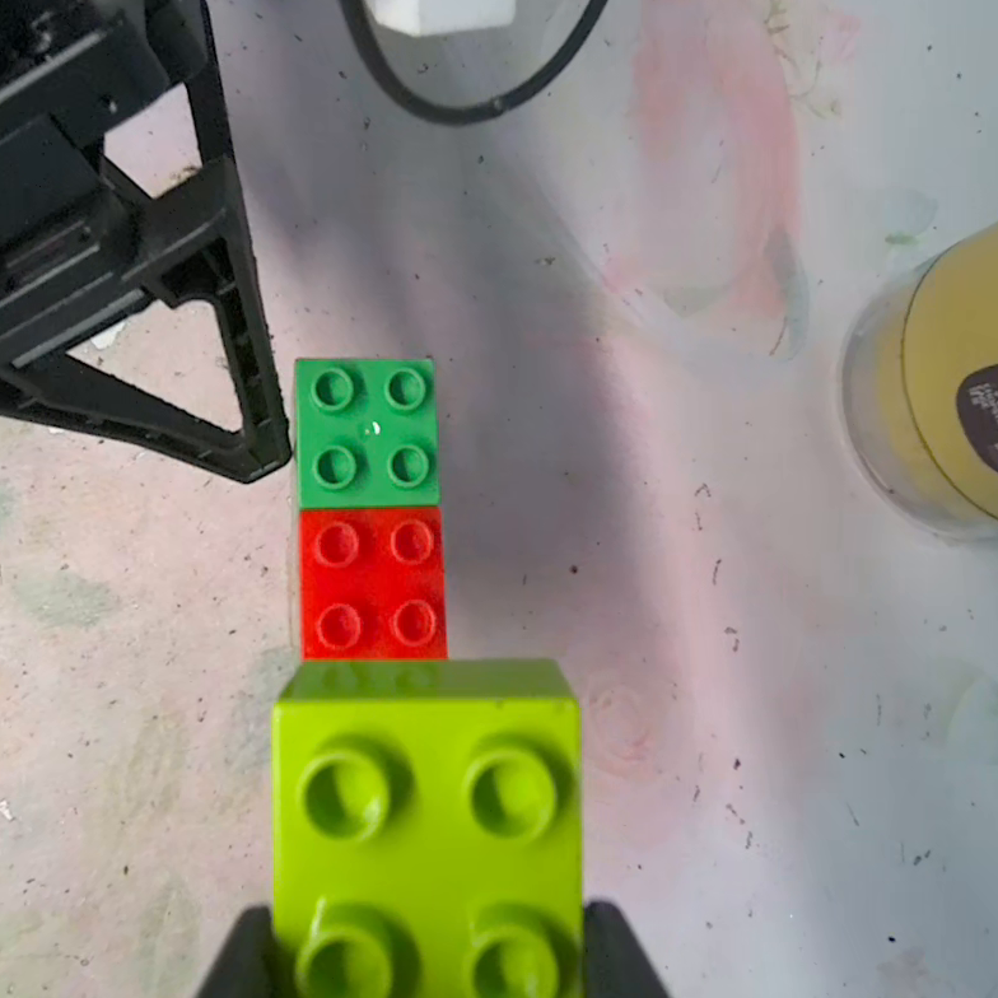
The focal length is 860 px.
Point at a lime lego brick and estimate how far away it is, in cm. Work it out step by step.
Location: (425, 786)
Opposite edges: (274, 926), (581, 922)
Apparent size = sqrt((581 - 274)^2 + (926 - 922)^2) = 307 px
Real size ≈ 2.9 cm
Distance from the camera = focal length * real size / apparent size = 860 * 2.9 / 307 = 8.1 cm
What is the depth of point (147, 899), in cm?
29.6
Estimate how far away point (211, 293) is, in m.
0.178
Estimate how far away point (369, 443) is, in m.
0.187
